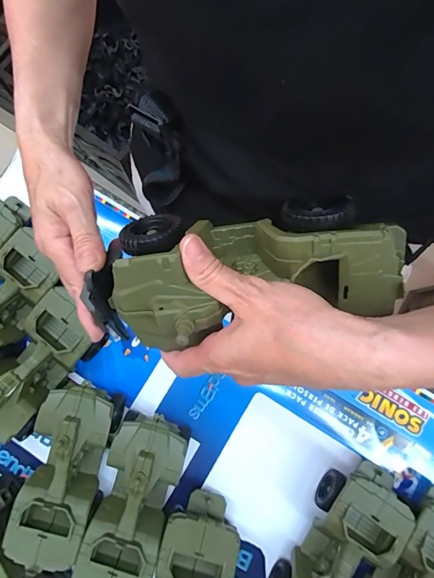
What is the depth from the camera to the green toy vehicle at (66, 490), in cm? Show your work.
Edge pixels: (87, 385), (34, 572)
Actual size parallel to the image plane ≈ 21.9 cm
Size in pixels = √((87 - 34)² + (572 - 385)²) = 194 px
Focal length ≈ 380 px
Distance = focal length · actual size / size in pixels = 380 · 21.9 / 194 = 42.9 cm
